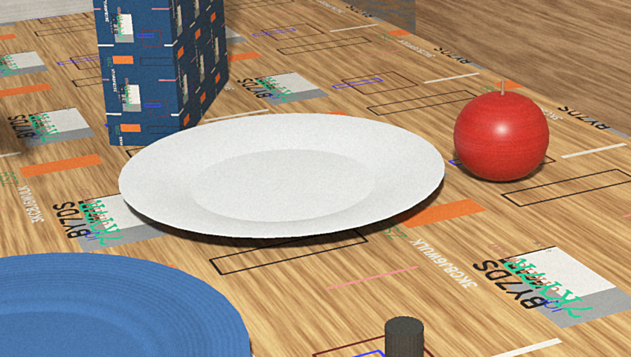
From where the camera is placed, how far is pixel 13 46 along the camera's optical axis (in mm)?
1102

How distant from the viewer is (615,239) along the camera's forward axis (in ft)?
2.089

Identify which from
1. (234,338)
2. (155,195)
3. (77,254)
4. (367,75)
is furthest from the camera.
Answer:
(367,75)

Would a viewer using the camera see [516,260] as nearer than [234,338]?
No

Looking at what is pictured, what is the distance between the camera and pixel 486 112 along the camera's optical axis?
69.8cm

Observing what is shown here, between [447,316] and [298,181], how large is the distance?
20.1cm

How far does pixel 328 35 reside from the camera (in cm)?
109.8

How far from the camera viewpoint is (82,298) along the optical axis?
578 mm

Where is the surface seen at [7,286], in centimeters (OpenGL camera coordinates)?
(-17.2, -6.0, -58.8)

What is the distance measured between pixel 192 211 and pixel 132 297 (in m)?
0.114

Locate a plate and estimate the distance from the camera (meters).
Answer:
[281, 175], 0.740 meters

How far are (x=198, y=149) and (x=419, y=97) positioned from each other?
8.67 inches

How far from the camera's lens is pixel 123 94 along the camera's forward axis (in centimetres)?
80.0

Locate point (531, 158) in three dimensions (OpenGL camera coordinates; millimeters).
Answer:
(144, 13, -700)

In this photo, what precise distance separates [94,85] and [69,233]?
1.049 ft

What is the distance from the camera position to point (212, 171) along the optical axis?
2.464 feet

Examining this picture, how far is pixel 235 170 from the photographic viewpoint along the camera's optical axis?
751 millimetres

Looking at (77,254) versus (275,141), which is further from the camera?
(275,141)
